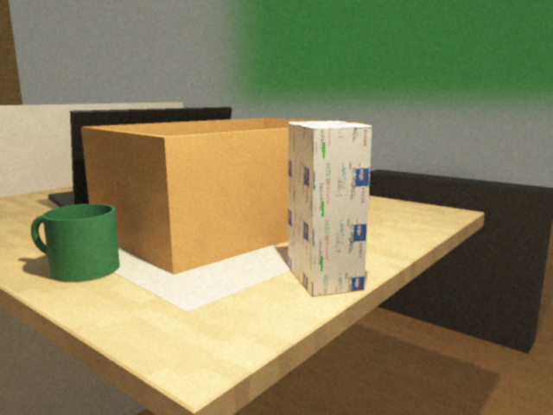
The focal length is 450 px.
Let me know whether the mug @ (x=79, y=241) is farther from the camera than 900 millimetres. Return a boolean.
false

Let me know whether the box @ (x=328, y=205) is farther from the camera than 700 millimetres. Return a boolean.
false

Let me know whether point (x=192, y=372) is farther from the camera than 900 millimetres. Return a boolean.
false

Let me know whether point (x=547, y=360) is farther from the camera than 800 millimetres. Return a boolean.
true

Let me know whether point (x=185, y=266) is farther from the camera than 300 millimetres. Return a boolean.
true

